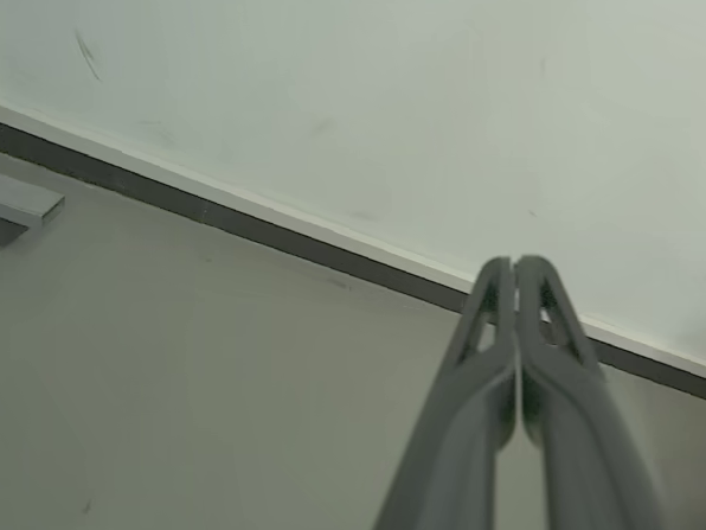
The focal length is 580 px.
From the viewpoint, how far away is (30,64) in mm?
724

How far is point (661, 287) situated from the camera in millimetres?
730

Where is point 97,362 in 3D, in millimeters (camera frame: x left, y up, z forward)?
(242, -94, 638)

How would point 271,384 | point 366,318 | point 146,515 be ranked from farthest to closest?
point 366,318 > point 271,384 > point 146,515

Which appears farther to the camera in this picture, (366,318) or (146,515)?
(366,318)

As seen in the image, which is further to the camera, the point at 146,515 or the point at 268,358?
the point at 268,358

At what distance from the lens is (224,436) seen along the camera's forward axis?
612mm

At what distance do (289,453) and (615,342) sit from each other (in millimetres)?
476

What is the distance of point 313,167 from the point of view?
2.391 feet

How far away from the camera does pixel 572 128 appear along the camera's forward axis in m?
0.622

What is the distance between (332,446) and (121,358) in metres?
0.227

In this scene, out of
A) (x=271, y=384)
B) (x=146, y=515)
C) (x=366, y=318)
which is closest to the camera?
(x=146, y=515)

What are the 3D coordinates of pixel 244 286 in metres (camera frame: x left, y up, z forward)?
(0.127, -0.025, 0.760)

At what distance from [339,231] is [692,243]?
466mm

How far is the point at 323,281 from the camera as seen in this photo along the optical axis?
80.2 centimetres

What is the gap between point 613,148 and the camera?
24.59 inches

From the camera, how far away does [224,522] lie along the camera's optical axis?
55.4cm

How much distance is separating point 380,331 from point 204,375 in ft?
0.708

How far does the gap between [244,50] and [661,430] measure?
732 millimetres

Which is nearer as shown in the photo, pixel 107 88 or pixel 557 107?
pixel 557 107

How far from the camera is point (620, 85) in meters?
0.578

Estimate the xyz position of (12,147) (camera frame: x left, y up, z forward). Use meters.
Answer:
(0.396, 0.141, 0.780)

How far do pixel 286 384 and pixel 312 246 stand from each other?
0.663ft
